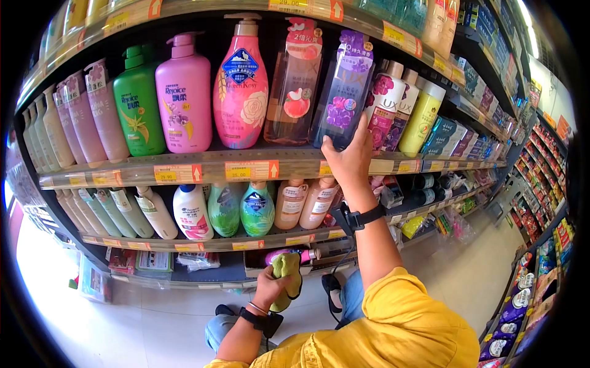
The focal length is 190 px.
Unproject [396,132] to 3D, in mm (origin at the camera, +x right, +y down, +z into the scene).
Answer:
(242, -104, 389)

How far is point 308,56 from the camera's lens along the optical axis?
25.0cm

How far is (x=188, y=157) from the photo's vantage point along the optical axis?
0.869 meters

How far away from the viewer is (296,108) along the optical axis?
1.011 ft

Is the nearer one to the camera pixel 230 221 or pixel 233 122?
pixel 233 122

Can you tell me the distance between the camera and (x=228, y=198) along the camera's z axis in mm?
413

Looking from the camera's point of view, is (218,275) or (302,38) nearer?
(302,38)

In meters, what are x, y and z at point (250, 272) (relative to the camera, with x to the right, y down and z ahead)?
(-0.152, 0.340, 0.586)

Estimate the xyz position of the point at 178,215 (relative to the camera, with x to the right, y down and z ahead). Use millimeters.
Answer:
(-272, 92, 375)

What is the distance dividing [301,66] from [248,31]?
0.332ft

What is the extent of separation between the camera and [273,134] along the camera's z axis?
0.359 meters

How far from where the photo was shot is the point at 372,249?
301 mm

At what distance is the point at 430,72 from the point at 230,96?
534 millimetres

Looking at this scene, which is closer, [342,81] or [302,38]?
[302,38]

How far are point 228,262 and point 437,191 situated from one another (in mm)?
1081

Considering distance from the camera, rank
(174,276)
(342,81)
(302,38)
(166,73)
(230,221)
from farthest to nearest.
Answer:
(174,276) > (230,221) > (342,81) > (302,38) > (166,73)

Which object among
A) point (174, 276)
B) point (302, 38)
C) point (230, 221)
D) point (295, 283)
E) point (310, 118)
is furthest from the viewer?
point (174, 276)

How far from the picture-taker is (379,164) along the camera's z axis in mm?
417

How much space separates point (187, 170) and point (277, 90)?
0.206 meters

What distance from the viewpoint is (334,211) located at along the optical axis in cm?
37.0

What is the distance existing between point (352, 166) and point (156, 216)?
44.6cm

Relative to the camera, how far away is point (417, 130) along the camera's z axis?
38.9 cm

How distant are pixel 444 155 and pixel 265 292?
0.663 m
